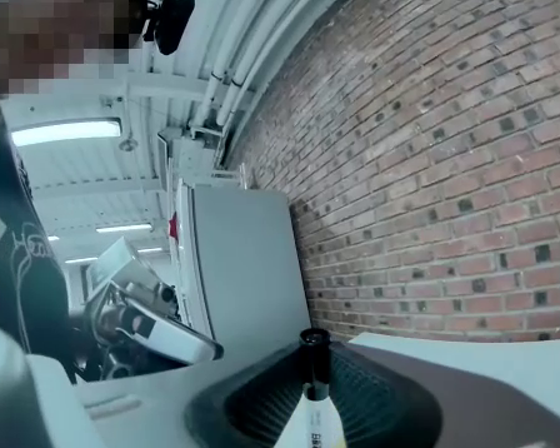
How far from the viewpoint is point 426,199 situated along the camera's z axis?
47.8cm

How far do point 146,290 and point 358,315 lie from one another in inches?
30.84

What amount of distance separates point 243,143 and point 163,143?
93.7 centimetres

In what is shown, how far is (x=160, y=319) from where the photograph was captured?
140 millimetres

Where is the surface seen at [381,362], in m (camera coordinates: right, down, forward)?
(0.045, 0.063, 0.064)

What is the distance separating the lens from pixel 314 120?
37.45 inches

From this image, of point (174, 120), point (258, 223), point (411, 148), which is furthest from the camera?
point (174, 120)

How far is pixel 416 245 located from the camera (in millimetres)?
506

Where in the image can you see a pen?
[316, 441]

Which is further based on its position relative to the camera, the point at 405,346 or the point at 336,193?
the point at 336,193

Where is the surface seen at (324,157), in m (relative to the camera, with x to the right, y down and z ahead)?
(0.208, -0.330, 0.891)

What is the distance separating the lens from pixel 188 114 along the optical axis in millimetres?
2002

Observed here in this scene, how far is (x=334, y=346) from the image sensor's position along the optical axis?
87mm

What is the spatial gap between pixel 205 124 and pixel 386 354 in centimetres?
226.7

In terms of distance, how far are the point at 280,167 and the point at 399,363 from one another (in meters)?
1.273

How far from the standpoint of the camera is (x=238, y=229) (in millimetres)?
866

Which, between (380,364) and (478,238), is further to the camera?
(478,238)

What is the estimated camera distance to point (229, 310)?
73.3cm
